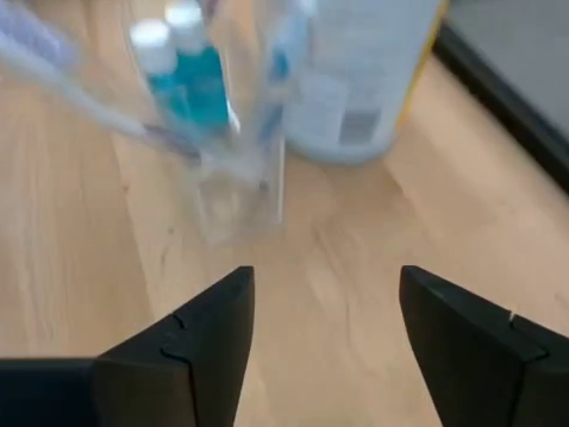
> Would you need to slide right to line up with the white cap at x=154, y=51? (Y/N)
N
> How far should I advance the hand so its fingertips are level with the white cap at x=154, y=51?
14 centimeters or so.
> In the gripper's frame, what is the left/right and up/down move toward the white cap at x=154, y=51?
Move the gripper 9 centimeters to the left and 7 centimeters up.
